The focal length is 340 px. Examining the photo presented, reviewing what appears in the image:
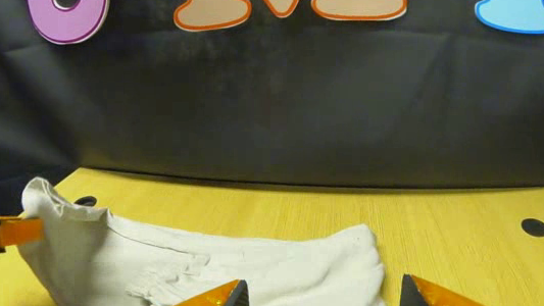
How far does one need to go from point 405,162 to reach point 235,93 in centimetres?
33.0

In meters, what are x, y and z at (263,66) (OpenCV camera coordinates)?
(-0.016, -0.155, 0.504)

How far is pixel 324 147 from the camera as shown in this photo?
0.563 meters

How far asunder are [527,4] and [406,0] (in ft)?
0.756

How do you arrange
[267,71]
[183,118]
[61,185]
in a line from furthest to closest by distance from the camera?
[61,185] → [183,118] → [267,71]

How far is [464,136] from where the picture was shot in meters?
0.502

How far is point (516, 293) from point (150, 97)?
705 mm

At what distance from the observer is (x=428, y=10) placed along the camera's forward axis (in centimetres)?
41.7

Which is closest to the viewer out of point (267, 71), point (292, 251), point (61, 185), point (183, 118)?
point (292, 251)

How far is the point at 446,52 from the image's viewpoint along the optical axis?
444 mm

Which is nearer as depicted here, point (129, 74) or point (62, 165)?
point (129, 74)

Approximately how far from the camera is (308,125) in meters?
0.546

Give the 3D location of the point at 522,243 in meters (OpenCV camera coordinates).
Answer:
(0.408, 0.177, 0.406)

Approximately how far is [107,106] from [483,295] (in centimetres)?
75.1

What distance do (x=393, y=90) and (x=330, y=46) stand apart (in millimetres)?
129

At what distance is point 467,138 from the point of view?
50.2 centimetres

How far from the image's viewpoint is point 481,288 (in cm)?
35.0

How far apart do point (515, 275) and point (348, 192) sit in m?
0.354

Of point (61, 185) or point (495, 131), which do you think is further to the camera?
point (61, 185)

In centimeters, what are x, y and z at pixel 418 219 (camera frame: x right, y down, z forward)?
(25.0, 13.3, 51.1)

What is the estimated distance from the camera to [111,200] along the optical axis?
2.038 feet

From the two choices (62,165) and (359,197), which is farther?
(62,165)

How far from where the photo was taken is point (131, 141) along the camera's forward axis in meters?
0.639
